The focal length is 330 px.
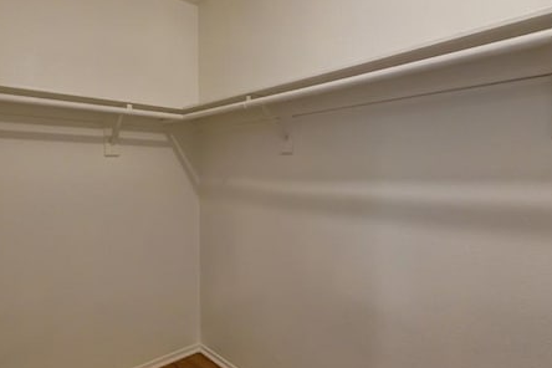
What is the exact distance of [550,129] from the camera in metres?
1.00

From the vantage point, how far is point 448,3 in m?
1.17

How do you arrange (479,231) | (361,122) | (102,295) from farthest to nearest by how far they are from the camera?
1. (102,295)
2. (361,122)
3. (479,231)

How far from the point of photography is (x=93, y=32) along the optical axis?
1.74 metres

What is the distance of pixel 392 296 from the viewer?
133cm

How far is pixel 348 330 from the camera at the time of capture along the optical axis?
4.83 ft

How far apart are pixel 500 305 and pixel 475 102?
2.12ft

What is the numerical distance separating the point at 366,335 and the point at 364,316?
0.25 feet

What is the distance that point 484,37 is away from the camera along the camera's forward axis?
95cm

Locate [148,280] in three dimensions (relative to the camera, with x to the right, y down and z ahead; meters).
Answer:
(-0.80, 0.60, 2.01)

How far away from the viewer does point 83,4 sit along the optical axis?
1705mm

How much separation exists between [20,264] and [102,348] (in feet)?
2.20

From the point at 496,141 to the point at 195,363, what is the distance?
6.70ft

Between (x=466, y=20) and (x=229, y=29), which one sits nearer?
(x=466, y=20)

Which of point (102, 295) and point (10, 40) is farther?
point (102, 295)

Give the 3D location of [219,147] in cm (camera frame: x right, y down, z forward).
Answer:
(-37, -23, 208)

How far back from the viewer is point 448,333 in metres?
1.20

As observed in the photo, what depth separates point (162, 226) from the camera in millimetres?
2066

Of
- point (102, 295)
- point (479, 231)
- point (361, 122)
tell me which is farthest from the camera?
point (102, 295)

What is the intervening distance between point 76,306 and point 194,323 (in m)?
0.80

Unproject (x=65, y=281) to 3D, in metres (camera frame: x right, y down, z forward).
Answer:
(-1.12, 0.52, 1.68)

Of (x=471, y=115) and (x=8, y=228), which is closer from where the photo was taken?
(x=471, y=115)

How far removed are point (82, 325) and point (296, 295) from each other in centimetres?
118
